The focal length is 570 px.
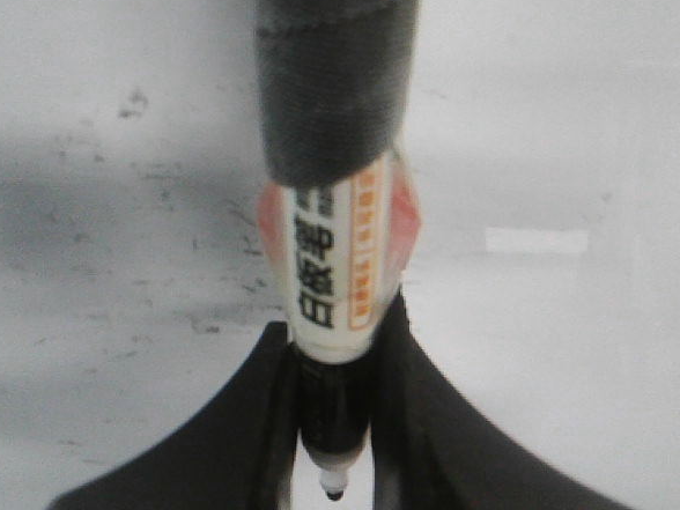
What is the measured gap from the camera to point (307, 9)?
0.071m

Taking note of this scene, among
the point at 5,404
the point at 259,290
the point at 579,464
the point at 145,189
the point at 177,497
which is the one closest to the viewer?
the point at 177,497

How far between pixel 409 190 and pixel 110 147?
2.50 inches

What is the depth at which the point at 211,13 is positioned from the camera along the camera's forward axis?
99 mm

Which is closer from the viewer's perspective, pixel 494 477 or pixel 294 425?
pixel 494 477

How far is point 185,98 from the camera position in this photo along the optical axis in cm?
11.1

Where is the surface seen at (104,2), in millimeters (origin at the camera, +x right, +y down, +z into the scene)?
(-41, -44, 98)

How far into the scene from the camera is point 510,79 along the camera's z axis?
109 millimetres

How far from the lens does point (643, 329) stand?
15.7 cm

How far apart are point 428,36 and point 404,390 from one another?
0.206ft

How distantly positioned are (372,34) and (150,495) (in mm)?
62

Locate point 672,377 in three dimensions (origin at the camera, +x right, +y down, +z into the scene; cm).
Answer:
(9.9, 3.6, 17.1)

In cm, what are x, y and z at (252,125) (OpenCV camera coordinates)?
(-1.8, -2.6, 11.5)

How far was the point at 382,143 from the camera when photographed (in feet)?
0.276

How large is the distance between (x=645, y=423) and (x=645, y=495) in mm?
53

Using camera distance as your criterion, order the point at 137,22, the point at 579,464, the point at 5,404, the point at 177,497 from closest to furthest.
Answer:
the point at 177,497, the point at 137,22, the point at 5,404, the point at 579,464

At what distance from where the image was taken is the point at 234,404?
89 mm

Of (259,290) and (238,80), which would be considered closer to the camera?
(238,80)

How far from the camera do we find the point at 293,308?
0.103 meters

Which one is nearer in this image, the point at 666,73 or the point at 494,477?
the point at 494,477

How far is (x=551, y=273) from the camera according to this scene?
14.3cm

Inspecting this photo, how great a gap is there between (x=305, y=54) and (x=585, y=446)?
0.176 meters

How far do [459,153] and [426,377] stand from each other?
5.0 centimetres
